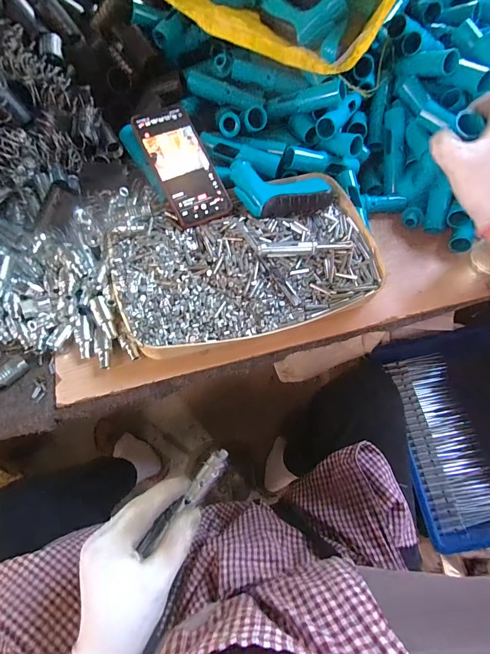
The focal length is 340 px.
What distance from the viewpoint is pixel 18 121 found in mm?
451

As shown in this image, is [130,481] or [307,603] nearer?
[307,603]

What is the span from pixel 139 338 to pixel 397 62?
0.575m

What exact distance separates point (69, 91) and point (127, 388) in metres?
0.408

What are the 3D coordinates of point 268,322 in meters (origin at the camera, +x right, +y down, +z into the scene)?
(0.028, -0.005, 0.402)

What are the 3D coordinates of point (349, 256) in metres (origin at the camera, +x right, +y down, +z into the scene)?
(0.140, -0.095, 0.454)

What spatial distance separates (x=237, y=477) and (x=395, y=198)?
0.763 m

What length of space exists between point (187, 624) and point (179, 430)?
69.3 centimetres

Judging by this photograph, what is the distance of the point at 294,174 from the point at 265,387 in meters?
0.648

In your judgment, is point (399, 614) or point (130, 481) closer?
point (399, 614)

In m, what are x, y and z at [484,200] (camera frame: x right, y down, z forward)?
(0.222, -0.117, 0.313)

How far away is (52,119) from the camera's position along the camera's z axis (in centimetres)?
44.2

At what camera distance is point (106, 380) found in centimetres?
40.3

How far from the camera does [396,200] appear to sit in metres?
0.532

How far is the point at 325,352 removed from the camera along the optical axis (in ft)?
2.509

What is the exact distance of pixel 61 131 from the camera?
45.2 cm

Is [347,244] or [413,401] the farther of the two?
[413,401]

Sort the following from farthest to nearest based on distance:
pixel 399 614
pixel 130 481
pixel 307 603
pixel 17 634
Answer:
1. pixel 130 481
2. pixel 17 634
3. pixel 307 603
4. pixel 399 614

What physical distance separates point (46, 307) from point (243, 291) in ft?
0.815

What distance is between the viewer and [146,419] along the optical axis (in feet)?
3.058

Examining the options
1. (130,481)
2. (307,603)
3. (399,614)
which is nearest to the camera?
(399,614)

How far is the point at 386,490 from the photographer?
467mm

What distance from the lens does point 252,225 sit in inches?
17.75
